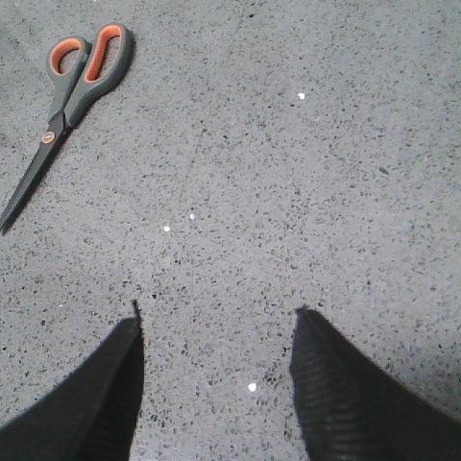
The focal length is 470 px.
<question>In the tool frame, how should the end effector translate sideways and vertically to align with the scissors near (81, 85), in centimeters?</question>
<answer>To center the scissors near (81, 85) on the tool axis, the gripper moves 10.7 cm to the left and 3.9 cm up.</answer>
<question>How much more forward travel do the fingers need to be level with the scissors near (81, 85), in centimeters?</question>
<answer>The scissors near (81, 85) is 29.3 cm ahead.</answer>
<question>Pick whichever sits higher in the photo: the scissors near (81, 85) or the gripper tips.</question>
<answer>In the photo, the scissors near (81, 85) appears higher than the gripper tips.</answer>
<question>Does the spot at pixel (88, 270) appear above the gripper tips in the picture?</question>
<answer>Yes.</answer>
